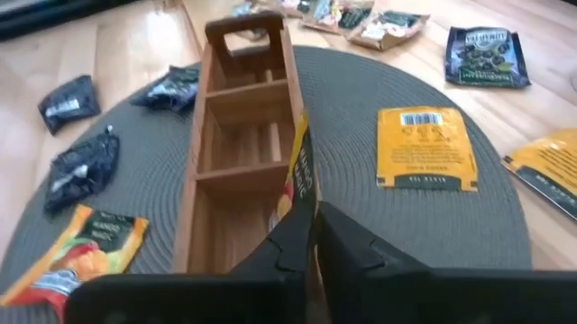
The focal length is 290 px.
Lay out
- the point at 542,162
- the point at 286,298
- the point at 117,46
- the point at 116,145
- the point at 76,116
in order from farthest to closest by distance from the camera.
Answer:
1. the point at 117,46
2. the point at 76,116
3. the point at 116,145
4. the point at 542,162
5. the point at 286,298

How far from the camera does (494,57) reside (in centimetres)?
26.9

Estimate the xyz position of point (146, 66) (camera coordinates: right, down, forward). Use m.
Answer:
(-0.171, -0.120, 0.356)

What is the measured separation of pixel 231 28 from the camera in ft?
0.84

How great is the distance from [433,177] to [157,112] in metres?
0.26

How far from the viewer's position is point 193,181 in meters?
0.17

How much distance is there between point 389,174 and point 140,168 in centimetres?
20.4

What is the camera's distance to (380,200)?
201 millimetres

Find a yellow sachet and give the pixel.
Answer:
(303, 175)

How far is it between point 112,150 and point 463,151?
0.29 metres

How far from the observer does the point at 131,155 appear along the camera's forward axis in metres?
0.26

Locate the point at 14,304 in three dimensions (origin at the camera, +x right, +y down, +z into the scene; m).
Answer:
(-0.168, 0.088, 0.180)

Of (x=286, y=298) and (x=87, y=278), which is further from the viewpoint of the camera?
(x=87, y=278)

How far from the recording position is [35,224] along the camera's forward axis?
229 mm

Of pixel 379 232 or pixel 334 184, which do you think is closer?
pixel 379 232

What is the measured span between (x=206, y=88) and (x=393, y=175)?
0.15m

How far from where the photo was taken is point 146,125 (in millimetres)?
285

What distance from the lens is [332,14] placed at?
36.1 centimetres
